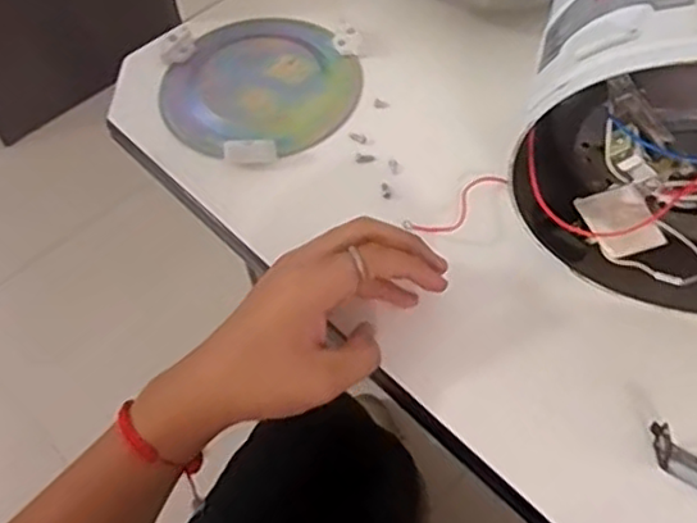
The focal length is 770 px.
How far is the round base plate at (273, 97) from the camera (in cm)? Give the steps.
Opposite edges: (158, 89), (362, 88)
Real span ≈ 16.3 cm
Apparent span = √((362 - 158)² + (89 - 88)²) = 204 px
Distance = focal length × real span / apparent span = 770 × 16.3 / 204 = 61.5 cm
